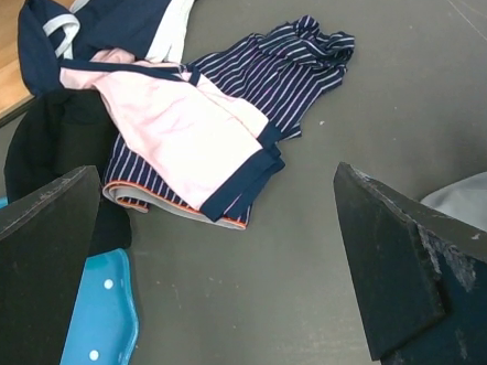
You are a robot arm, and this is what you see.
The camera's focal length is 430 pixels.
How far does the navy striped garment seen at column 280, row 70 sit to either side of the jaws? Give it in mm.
Right by 55 millimetres.

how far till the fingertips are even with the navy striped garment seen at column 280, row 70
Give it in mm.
186 millimetres.

